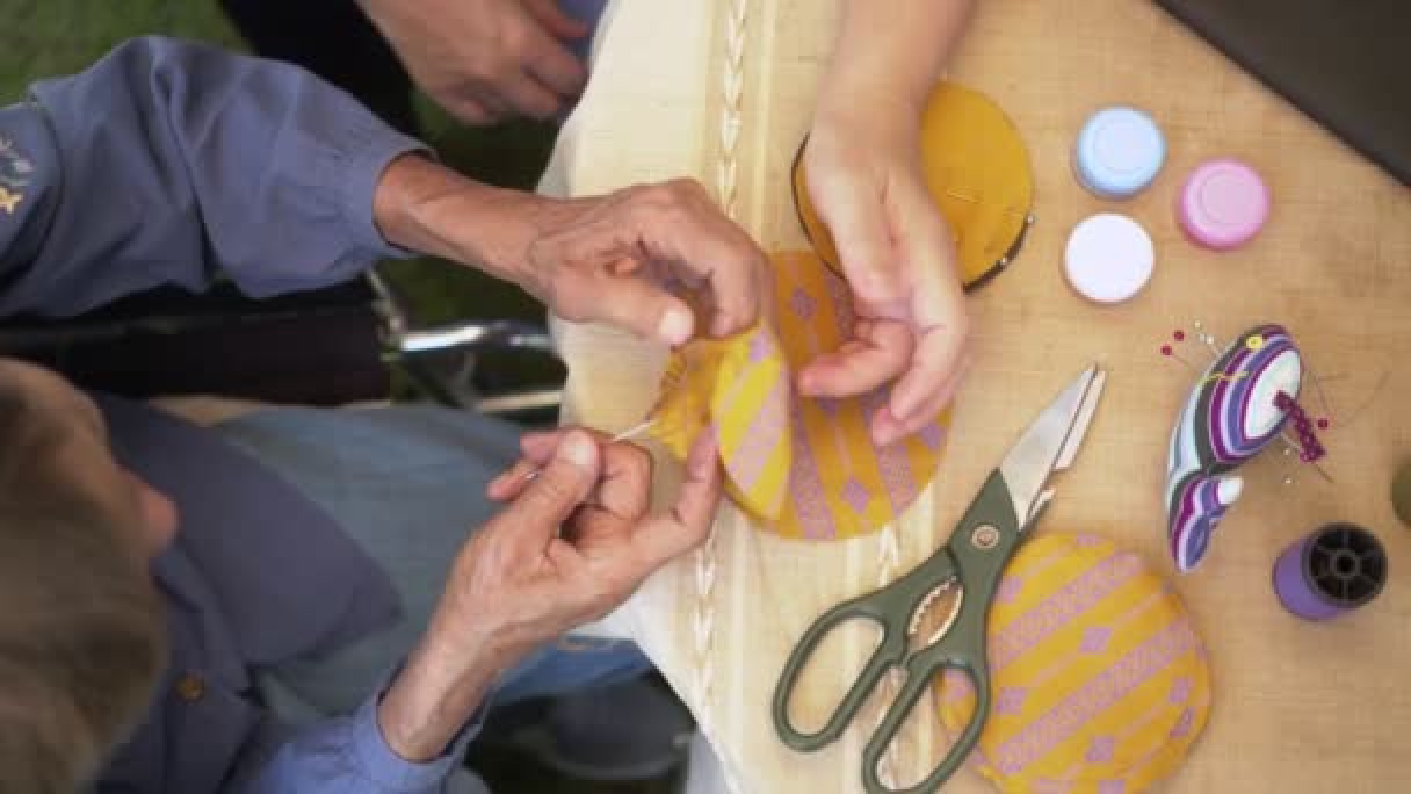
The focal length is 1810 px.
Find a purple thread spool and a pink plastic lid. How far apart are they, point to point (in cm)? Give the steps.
Purple thread spool: at (1330, 572), depth ≈ 73.7 cm
Pink plastic lid: at (1224, 205), depth ≈ 77.2 cm
Offset across the image ≈ 15.7 cm
Depth offset = 77.2 - 73.7 = 3.5 cm
Distance = √(offset across the image² + depth offset²) = √(15.7² + 3.5²) = 16.1 cm
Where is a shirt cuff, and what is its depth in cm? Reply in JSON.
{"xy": [367, 177], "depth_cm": 84.8}
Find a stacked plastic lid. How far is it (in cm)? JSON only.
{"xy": [1119, 152], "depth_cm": 77.5}
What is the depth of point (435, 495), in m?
0.958
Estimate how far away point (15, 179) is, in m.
0.802
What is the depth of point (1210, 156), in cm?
78.9
